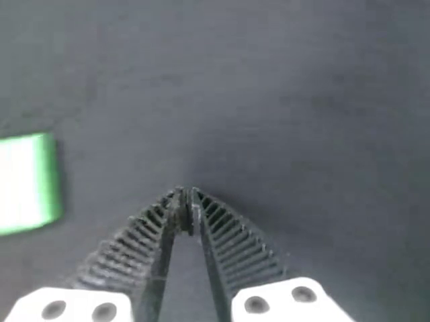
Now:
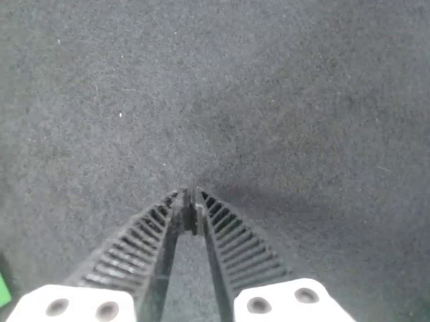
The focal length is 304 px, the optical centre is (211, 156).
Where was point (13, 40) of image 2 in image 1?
out of view
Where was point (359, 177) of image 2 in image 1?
out of view
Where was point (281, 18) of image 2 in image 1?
out of view
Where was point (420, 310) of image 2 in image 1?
out of view
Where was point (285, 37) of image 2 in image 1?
out of view
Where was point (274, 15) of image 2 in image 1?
out of view
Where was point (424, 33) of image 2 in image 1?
out of view
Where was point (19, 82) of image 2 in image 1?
out of view
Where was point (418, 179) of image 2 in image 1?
out of view
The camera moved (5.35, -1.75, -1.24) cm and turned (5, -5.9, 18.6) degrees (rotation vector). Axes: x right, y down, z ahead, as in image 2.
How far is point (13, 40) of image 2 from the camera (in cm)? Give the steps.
In image 1: out of view, so can't triangulate
Depth: about 15.1 cm
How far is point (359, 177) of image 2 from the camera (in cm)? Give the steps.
In image 1: out of view, so can't triangulate
Depth: about 12.3 cm
